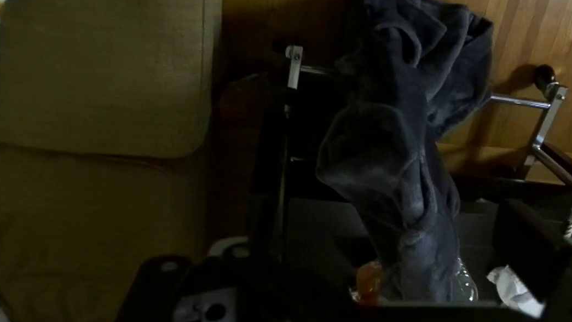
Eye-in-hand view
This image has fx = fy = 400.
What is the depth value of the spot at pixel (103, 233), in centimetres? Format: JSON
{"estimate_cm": 82.3}

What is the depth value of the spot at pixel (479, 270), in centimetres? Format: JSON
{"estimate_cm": 85.7}

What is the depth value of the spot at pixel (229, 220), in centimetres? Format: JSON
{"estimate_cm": 131.4}

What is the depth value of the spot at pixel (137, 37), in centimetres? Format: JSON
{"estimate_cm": 65.0}

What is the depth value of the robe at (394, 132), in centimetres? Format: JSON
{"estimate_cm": 46.3}

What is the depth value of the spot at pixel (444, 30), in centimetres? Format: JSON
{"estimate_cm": 102.2}

